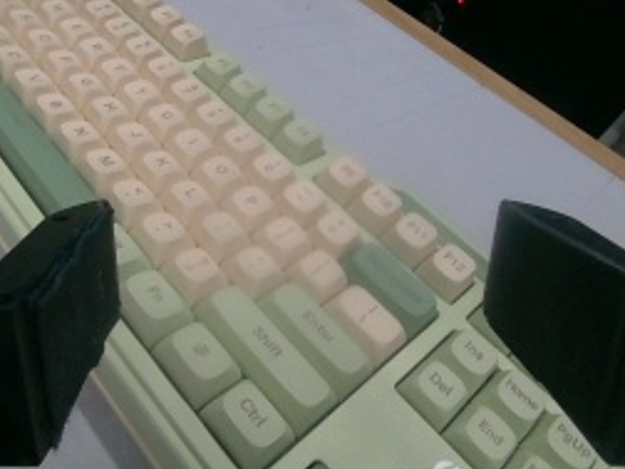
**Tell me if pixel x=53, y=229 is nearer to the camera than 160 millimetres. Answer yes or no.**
Yes

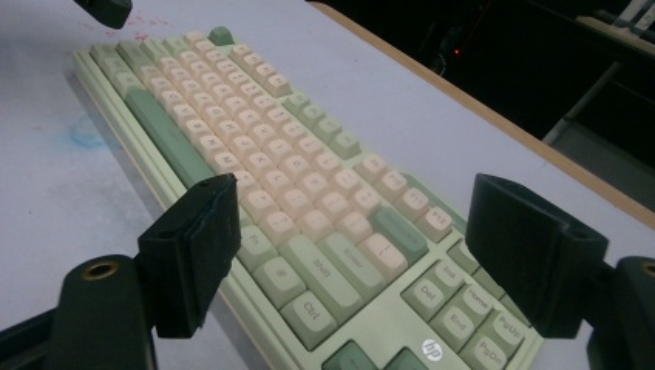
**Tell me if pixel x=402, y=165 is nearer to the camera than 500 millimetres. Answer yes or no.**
Yes

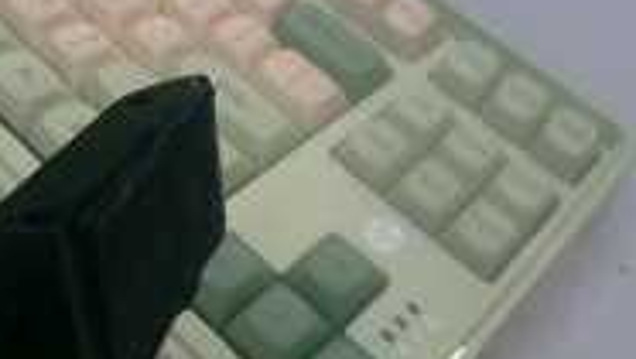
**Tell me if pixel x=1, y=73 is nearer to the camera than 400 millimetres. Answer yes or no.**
Yes

